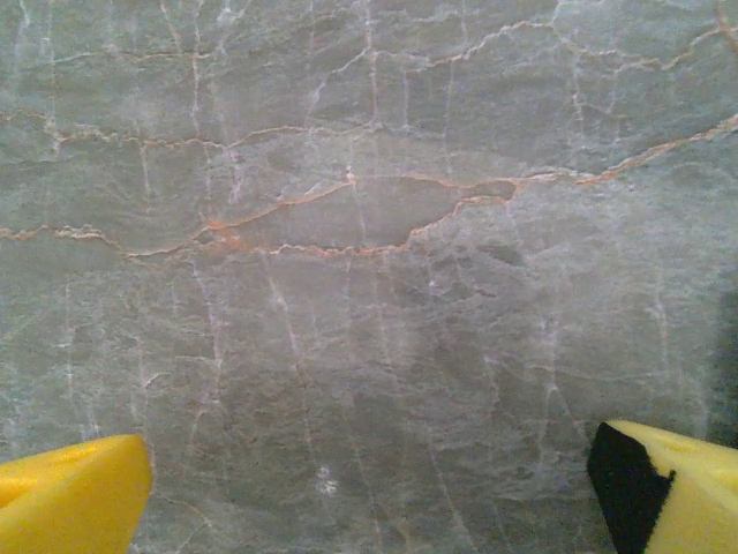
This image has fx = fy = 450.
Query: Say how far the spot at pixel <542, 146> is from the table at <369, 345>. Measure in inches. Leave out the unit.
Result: 2.3
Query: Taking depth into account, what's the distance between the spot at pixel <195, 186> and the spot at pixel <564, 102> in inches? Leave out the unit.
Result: 3.5
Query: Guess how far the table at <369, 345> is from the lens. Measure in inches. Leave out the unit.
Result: 4.1
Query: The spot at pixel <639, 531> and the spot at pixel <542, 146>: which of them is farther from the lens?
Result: spot at pixel <542, 146>
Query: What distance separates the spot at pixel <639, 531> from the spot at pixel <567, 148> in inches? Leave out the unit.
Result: 3.0
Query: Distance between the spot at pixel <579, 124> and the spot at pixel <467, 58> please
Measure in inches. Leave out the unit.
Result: 1.1
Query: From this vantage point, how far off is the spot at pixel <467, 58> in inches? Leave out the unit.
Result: 4.0
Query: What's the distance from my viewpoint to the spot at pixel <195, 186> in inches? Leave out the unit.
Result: 4.5
